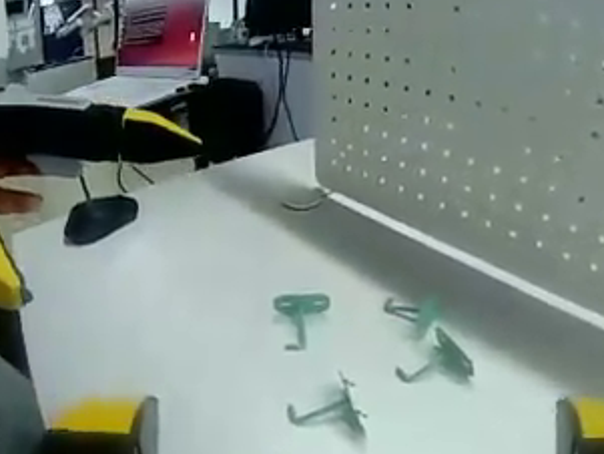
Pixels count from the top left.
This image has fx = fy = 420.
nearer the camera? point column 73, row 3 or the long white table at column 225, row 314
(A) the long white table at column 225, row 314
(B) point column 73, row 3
A
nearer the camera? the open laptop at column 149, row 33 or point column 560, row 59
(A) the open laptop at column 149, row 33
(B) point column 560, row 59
B
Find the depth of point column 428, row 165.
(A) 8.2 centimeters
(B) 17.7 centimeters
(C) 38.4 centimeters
C
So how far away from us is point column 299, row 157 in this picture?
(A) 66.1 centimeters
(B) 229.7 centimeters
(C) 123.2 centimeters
A
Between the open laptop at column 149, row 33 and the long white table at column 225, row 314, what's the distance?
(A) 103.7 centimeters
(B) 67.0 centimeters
B
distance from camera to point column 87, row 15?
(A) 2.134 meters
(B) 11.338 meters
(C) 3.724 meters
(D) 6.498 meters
C
